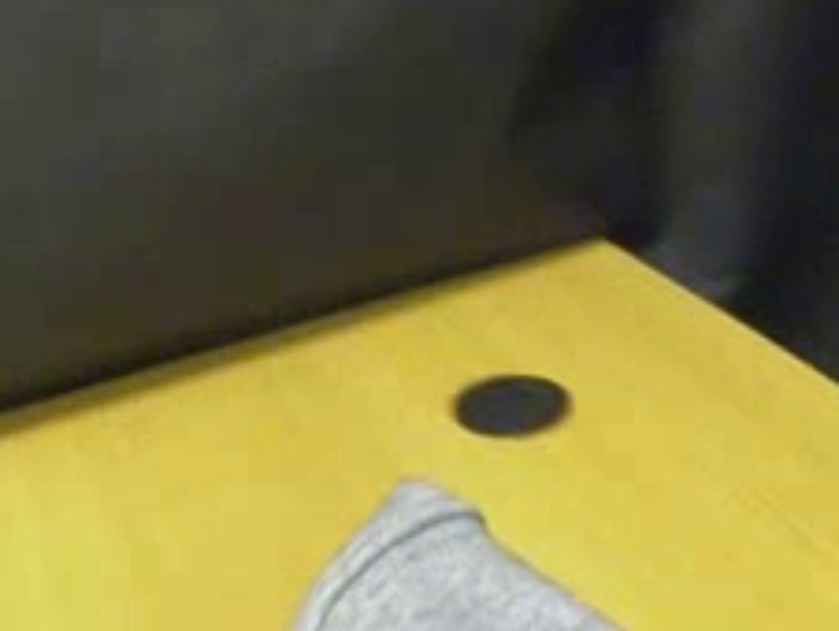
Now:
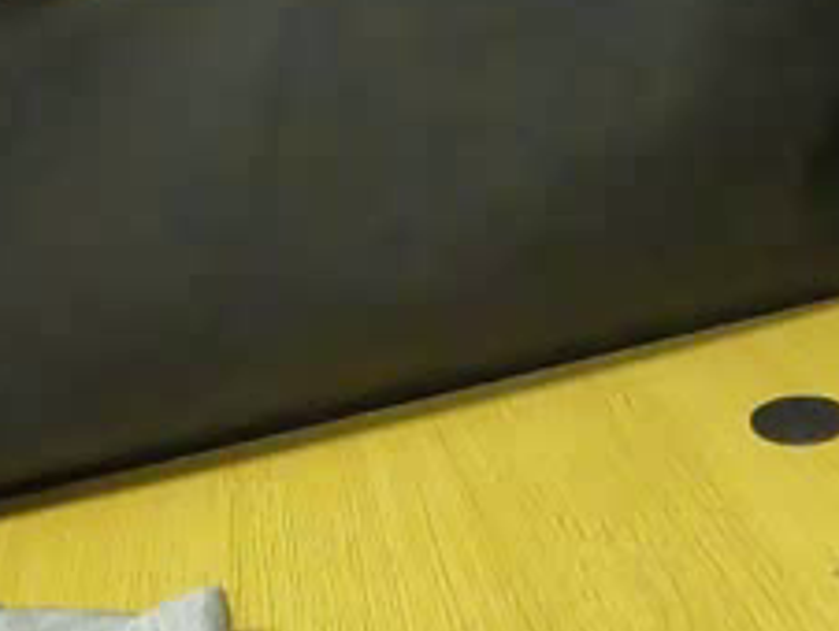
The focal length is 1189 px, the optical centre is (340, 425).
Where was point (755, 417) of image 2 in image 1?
[457, 404]
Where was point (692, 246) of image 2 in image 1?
[371, 204]
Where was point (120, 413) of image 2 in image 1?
out of view
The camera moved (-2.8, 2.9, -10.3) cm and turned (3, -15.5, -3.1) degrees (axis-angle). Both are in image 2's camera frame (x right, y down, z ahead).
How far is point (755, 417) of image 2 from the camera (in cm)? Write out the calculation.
Same point in image 1: (457, 404)
Lens distortion: too large to triangulate
Depth by eye ~ 61.4 cm
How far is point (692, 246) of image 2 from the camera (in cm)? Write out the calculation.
Same point in image 1: (371, 204)
Lens distortion: too large to triangulate
Depth by eye ~ 70.1 cm
